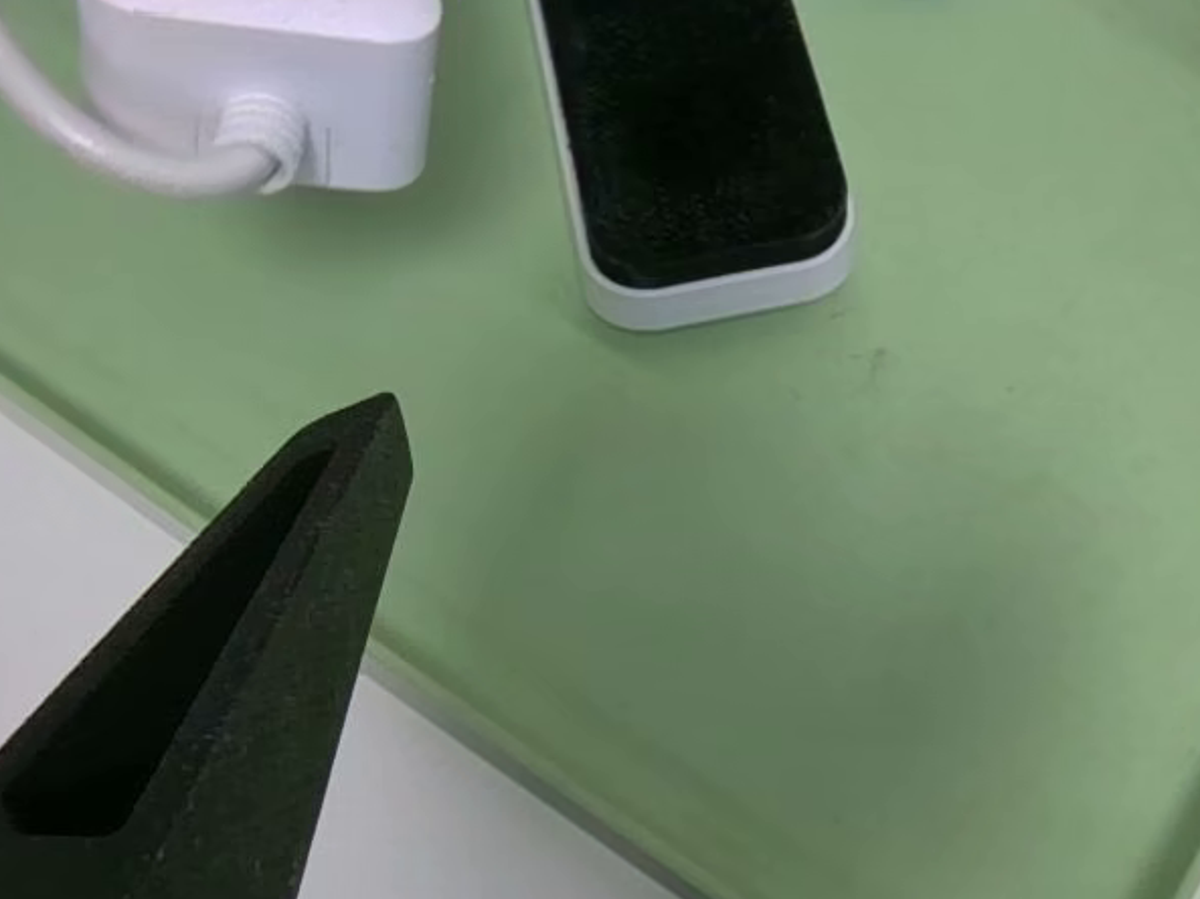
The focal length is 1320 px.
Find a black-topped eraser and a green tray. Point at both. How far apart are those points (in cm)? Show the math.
Black-topped eraser: at (705, 167), depth ≈ 26.9 cm
Green tray: at (875, 561), depth ≈ 27.4 cm
Gap in the image plane ≈ 8.8 cm
Depth gap = 27.4 − 26.9 = 0.5 cm
Distance = √(gap in the image plane² + depth gap²) = √(8.8² + 0.5²) = 8.8 cm
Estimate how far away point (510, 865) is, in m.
0.252
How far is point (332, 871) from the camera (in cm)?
25.1
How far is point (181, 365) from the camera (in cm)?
28.6
